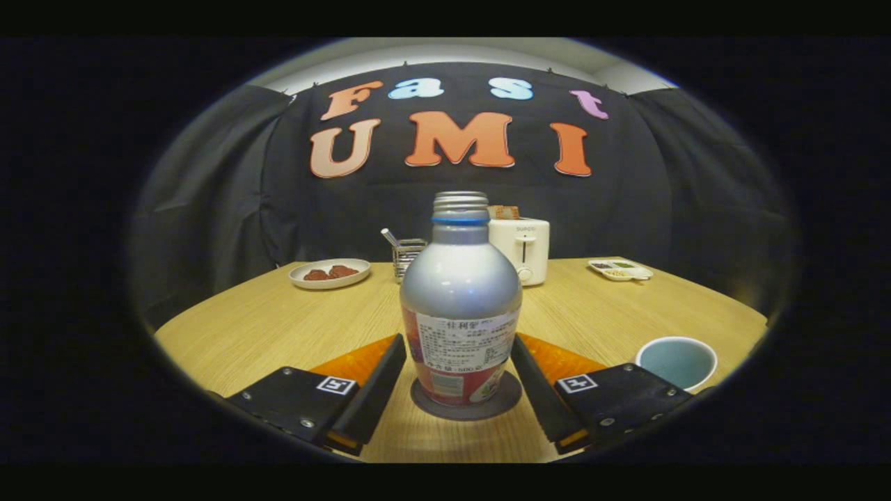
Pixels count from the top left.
If the rule is 'grab the white toaster at pixel column 521, row 249 unless it is closer to the camera than the silver metal bottle at pixel column 461, row 298', should the white toaster at pixel column 521, row 249 be grabbed? Answer in JSON.
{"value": "yes"}

If a background remover erased everything farther away than the nearer of the silver metal bottle at pixel column 461, row 298 and the white toaster at pixel column 521, row 249, would the silver metal bottle at pixel column 461, row 298 survive? Answer in JSON.
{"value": "yes"}

